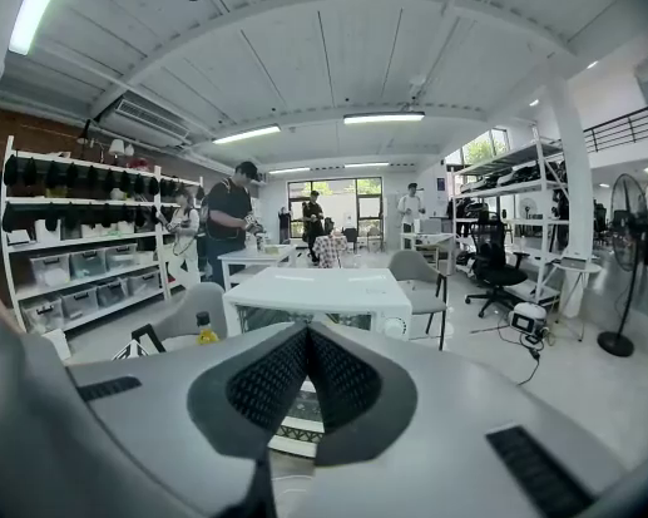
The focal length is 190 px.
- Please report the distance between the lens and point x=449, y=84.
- Approx. 5 ft
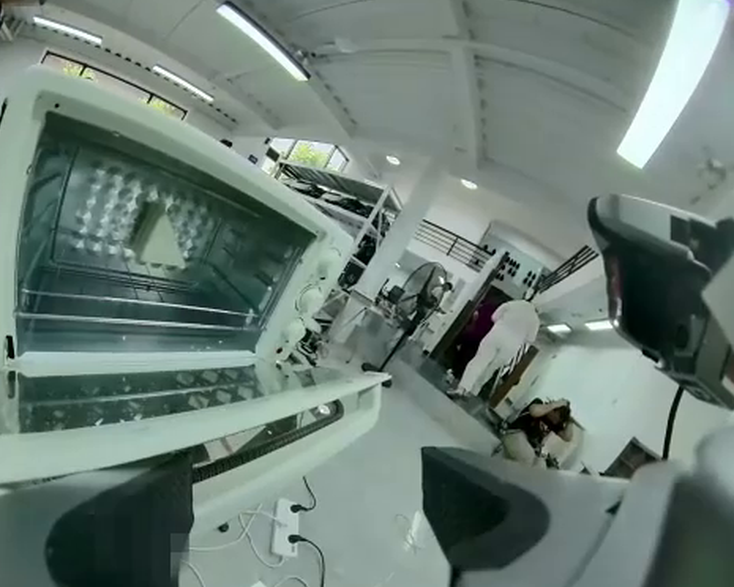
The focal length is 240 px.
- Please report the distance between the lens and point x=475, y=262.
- Approx. 25 ft
